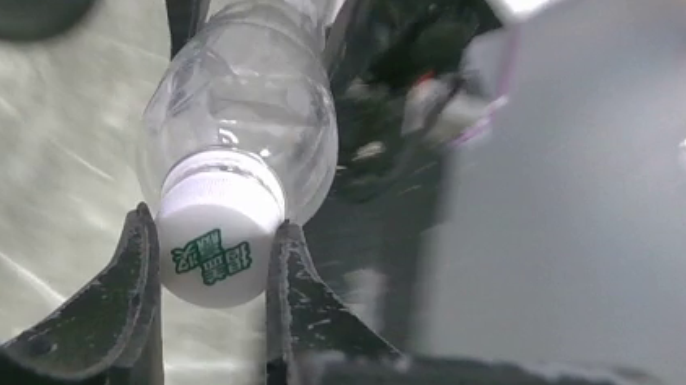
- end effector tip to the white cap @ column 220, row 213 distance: 0.7 in.
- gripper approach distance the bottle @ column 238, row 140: 0.9 in.
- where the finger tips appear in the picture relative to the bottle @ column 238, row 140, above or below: Below.
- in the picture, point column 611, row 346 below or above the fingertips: Below.
